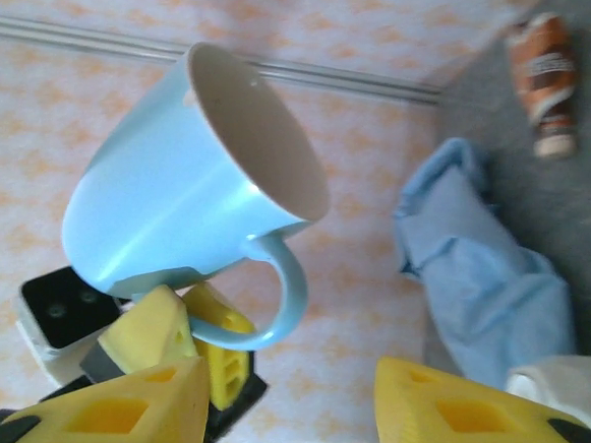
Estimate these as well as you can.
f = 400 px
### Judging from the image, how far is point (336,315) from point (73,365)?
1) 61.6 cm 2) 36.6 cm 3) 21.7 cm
1) 61.6 cm

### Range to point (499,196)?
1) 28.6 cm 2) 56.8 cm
2) 56.8 cm

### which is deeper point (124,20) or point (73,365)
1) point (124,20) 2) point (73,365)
1) point (124,20)

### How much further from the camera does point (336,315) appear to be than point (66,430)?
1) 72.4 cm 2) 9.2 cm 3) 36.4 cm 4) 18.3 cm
1) 72.4 cm

